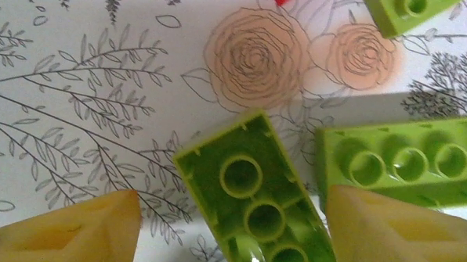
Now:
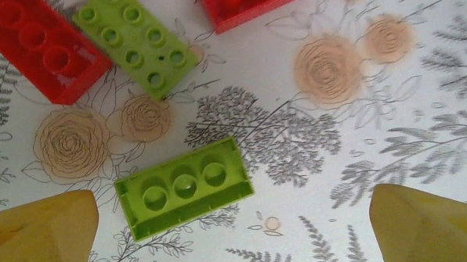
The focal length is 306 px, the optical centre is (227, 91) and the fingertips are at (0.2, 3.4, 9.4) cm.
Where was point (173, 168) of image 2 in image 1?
[399, 135]
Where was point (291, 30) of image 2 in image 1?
out of view
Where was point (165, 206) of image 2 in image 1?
[378, 182]
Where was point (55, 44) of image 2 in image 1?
out of view
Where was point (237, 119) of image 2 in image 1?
out of view
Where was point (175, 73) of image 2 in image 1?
[436, 5]
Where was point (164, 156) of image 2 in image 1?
[373, 116]
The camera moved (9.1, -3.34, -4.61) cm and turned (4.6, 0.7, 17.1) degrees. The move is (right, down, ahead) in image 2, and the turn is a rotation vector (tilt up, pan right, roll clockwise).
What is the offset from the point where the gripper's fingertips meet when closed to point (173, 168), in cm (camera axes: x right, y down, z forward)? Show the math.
Same point in image 1: (399, 135)
Lens distortion: small
Corrected for the turn = (399, 135) rotated by (-4.6, -0.7, -17.1) degrees = (404, 107)
Disparity in x = 404 - 173 = 231 px
Pixels from centre = 404 - 227 = 177 px
Depth = (focal length * move right - pixels from centre * move ahead) / disparity = (306 * 9.1 - 177 * (-4.61)) / 231 = (2784.6 - (-815.97)) / 231 = 3600.57 / 231 = 15.6 cm
Right of the camera = (x - centre x) * depth / focal length = (173 - 227) * 15.6 / 306 = -2.8 cm
Down from the camera = (y - centre y) * depth / focal length = (168 - 91) * 15.6 / 306 = 3.9 cm
From the fingertips = (right, down, depth) - fingertips = (-2.8, 3.9, 15.6) - (0.2, 3.4, 9.4) = (-3.0, 0.5, 6.2) cm
Would the fingertips close on that exact spot? no
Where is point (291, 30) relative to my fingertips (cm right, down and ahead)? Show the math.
Same point in image 1: out of view, so can't triangulate
Depth ≈ 17.7 cm
Right of the camera = (x - centre x) * depth / focal length = (291 - 227) * 17.7 / 306 = 3.7 cm
Down from the camera = (y - centre y) * depth / focal length = (30 - 91) * 17.7 / 306 = -3.5 cm
From the fingertips = (right, down, depth) - fingertips = (3.7, -3.5, 17.7) - (0.2, 3.4, 9.4) = (3.5, -6.9, 8.3) cm
Would the fingertips close on that exact spot? no
